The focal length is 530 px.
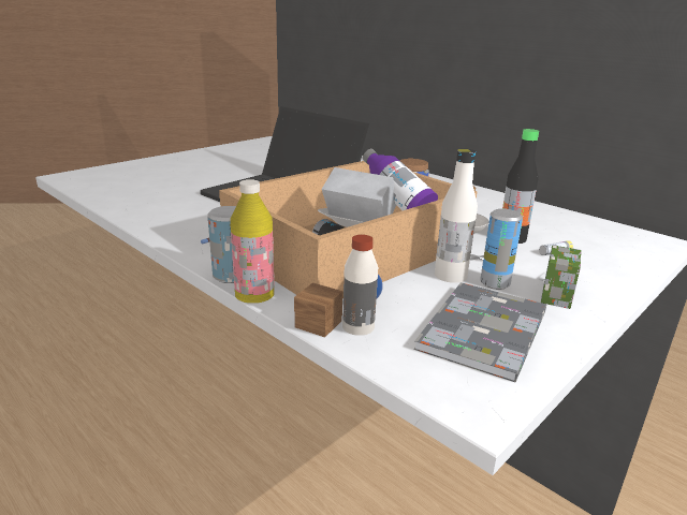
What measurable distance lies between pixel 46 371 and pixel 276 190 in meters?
1.52

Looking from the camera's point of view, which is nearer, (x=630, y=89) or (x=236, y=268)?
(x=236, y=268)

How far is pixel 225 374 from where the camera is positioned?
2073 millimetres

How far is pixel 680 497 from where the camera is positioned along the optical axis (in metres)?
1.60

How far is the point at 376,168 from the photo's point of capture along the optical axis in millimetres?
1052

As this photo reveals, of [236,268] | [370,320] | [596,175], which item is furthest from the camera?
[596,175]

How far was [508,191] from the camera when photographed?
1096mm

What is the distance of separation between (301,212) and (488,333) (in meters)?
0.52

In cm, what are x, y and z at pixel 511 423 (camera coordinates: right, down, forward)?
(19.9, 19.6, 63.1)

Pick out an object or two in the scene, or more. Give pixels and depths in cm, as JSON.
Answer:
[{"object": "box", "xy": [561, 277], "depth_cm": 86.4}, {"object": "block", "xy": [359, 194], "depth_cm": 99.7}, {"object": "bottle", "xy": [252, 246], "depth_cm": 82.5}]

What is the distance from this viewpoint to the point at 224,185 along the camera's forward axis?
54.83 inches

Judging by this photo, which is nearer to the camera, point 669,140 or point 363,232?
point 363,232

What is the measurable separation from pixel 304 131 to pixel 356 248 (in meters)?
0.75

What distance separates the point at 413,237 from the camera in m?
0.96

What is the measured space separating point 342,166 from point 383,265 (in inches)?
13.31

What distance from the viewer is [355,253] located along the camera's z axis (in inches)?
29.49

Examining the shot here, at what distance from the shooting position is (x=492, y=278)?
92.5 centimetres

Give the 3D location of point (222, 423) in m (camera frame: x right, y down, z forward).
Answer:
(-0.415, 0.570, 1.834)
